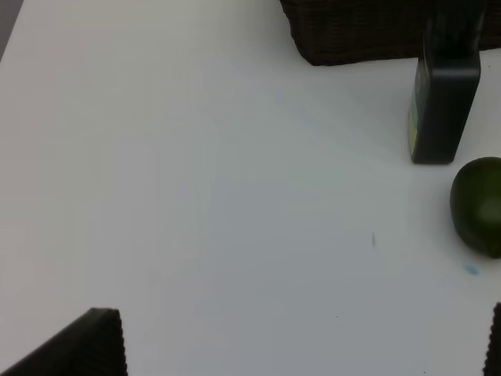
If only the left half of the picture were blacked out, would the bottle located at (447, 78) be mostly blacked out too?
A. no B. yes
A
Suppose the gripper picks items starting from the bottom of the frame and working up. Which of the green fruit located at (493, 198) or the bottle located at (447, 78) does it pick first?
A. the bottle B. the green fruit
B
